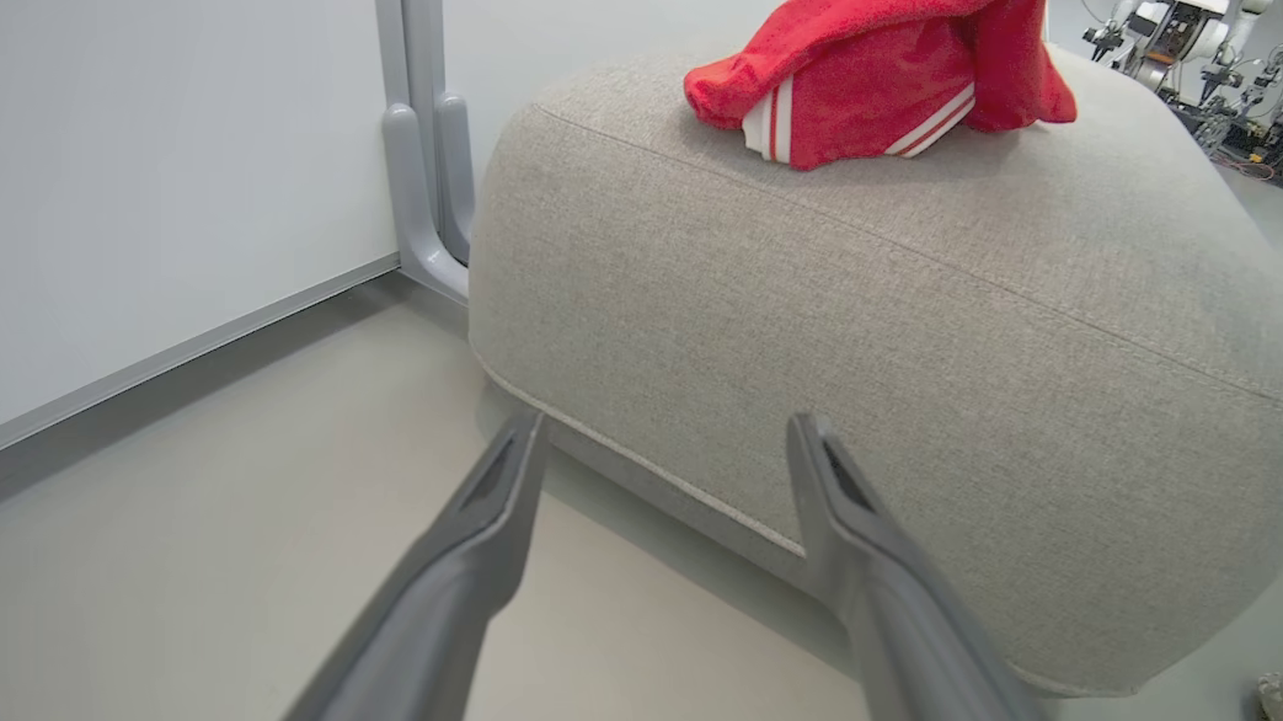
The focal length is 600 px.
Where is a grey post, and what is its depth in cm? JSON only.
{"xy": [421, 137], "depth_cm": 62.4}
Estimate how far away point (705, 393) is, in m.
0.389
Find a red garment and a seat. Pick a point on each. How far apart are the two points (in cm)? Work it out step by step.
Red garment: pixel (882, 74), depth: about 30.1 cm
Seat: pixel (907, 346), depth: about 32.0 cm
Offset across the image: about 13.7 cm
Depth offset = 32.0 - 30.1 = 1.9 cm
Total distance = sqrt(offset across the image^2 + depth offset^2) = sqrt(13.7^2 + 1.9^2) = 13.8 cm
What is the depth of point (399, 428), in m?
0.590
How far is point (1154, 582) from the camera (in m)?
0.312
